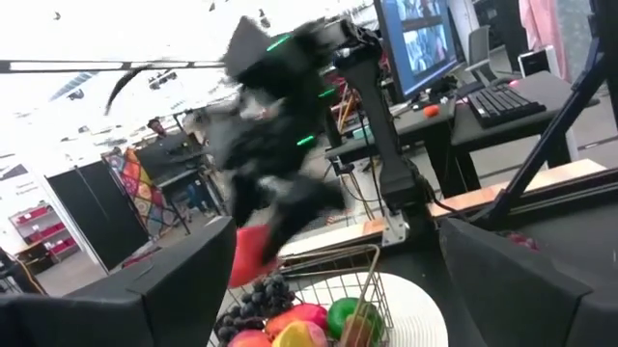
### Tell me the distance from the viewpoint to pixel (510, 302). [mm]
75 millimetres.

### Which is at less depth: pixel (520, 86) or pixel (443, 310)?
Pixel (443, 310).

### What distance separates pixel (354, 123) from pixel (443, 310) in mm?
826 millimetres.

